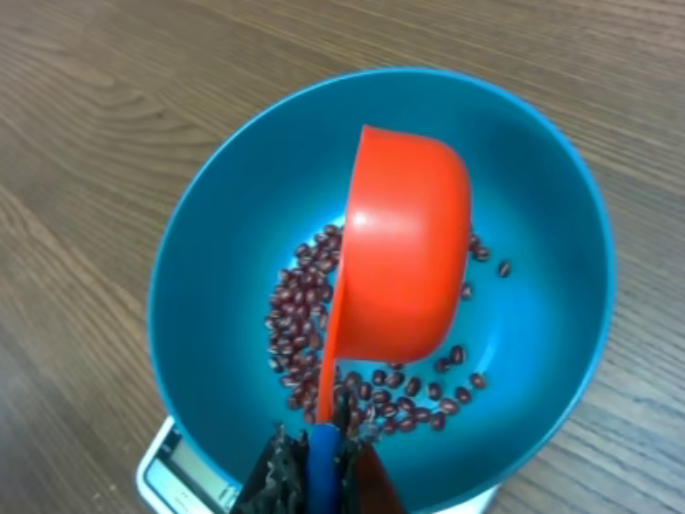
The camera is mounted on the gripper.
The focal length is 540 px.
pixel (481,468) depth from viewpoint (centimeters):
17
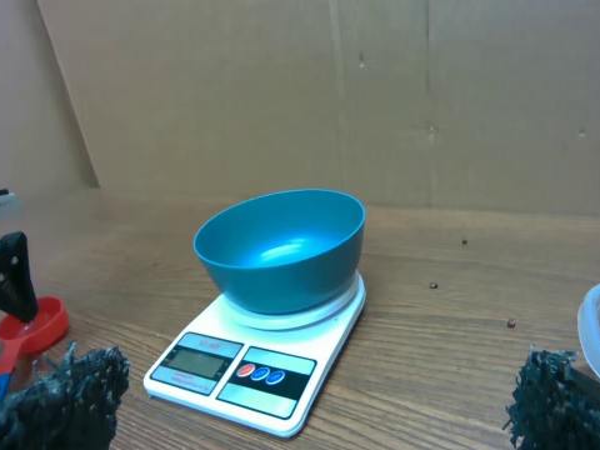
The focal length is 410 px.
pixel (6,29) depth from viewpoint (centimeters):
87
